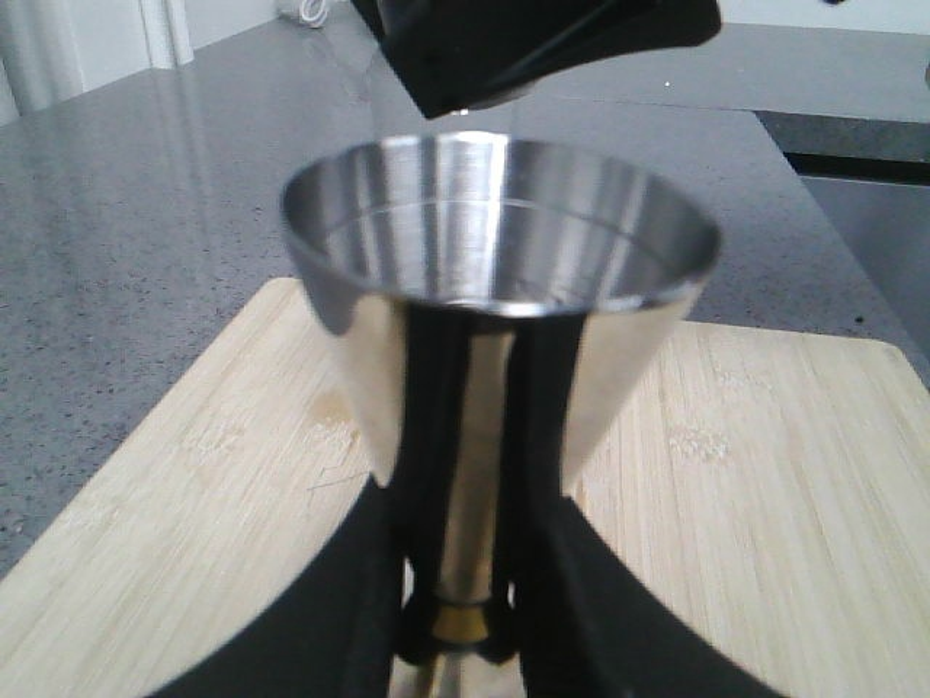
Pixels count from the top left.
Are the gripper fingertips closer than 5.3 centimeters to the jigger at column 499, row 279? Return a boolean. true
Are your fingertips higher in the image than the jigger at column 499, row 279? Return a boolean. false
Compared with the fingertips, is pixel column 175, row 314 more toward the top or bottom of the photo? top
